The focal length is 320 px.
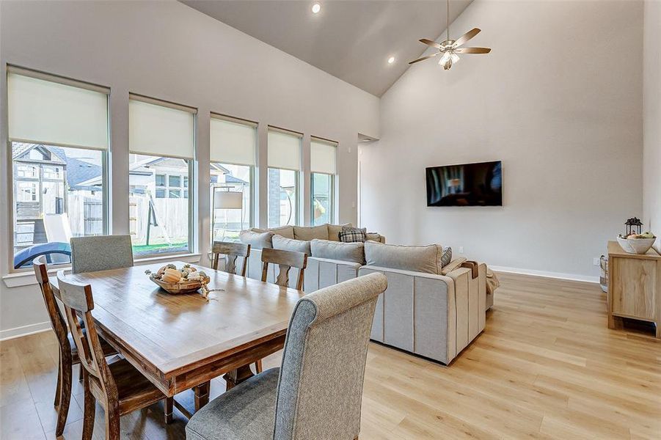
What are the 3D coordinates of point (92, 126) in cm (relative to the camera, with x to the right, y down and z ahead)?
(-267, -105, 359)

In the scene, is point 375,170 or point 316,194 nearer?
point 316,194

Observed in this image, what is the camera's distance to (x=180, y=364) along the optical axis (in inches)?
41.8

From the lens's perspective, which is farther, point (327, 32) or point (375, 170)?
point (375, 170)

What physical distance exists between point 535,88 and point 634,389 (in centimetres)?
507

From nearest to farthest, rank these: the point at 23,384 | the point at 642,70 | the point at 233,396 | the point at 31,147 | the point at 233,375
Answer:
1. the point at 233,396
2. the point at 233,375
3. the point at 23,384
4. the point at 31,147
5. the point at 642,70

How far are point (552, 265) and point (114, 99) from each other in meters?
6.92

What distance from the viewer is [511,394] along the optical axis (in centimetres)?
216

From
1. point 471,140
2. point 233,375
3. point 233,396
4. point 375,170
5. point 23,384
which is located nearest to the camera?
point 233,396

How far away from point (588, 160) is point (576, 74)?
4.71 ft

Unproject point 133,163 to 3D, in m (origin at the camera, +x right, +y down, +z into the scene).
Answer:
(-2.43, -0.70, 3.94)

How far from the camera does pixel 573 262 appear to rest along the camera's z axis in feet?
17.5

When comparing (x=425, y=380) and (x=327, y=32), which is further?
(x=327, y=32)

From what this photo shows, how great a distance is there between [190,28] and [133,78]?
1122 mm

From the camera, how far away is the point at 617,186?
493 cm

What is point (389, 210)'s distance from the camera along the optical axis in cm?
767

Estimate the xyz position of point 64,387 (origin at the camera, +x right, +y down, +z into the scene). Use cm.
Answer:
(-145, 91, 175)

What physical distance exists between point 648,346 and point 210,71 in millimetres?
5830

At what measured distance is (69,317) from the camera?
135 centimetres

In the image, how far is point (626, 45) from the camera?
484 cm

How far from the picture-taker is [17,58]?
3.06 m

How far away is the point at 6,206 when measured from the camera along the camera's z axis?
10.1 ft

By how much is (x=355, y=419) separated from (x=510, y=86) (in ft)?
21.1
